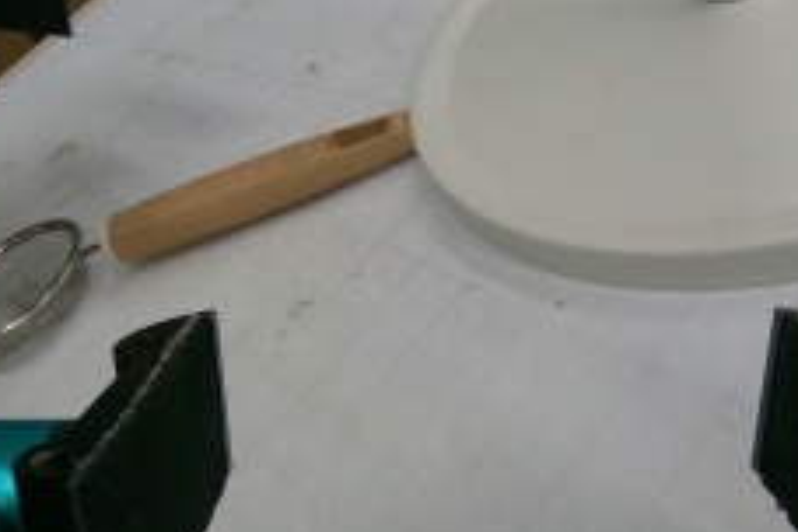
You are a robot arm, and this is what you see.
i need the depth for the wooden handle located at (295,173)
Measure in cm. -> 25.7
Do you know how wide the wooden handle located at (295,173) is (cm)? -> 2.0
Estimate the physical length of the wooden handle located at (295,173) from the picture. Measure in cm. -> 11.6
